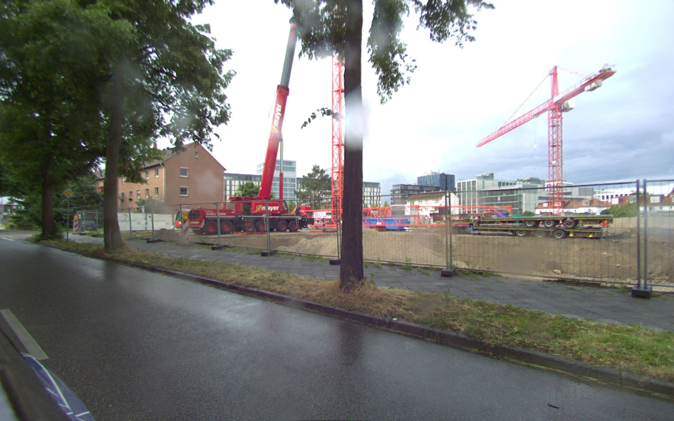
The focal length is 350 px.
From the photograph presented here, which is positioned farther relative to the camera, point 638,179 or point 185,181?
point 185,181

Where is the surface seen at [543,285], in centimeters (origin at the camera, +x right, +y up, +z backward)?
(1308, -459, -2162)

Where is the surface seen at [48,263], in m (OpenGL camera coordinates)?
(-9.47, -1.76, -11.72)

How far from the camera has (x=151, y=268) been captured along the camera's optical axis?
10249 millimetres

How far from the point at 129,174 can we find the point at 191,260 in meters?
16.9

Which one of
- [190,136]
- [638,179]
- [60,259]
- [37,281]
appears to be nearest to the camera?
[638,179]

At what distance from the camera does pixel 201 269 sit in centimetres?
951

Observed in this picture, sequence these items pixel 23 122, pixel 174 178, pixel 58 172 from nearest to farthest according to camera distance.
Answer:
pixel 58 172 < pixel 23 122 < pixel 174 178

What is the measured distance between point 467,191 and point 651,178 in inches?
123

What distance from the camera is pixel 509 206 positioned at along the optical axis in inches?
1355

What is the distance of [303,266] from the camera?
400 inches

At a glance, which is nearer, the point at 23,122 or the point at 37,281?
the point at 37,281

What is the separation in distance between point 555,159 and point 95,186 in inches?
3649

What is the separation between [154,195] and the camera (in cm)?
5153

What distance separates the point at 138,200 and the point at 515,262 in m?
45.6

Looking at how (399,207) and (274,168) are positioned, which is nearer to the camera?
(399,207)

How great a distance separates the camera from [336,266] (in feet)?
33.3

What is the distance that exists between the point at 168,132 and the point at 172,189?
121 feet

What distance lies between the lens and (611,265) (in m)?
24.2

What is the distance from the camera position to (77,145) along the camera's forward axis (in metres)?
21.9

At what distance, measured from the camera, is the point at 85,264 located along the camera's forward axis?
38.5 feet

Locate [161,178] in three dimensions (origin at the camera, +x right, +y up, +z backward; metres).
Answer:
(-24.23, 4.23, -49.92)

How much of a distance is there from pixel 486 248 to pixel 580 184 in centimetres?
2539
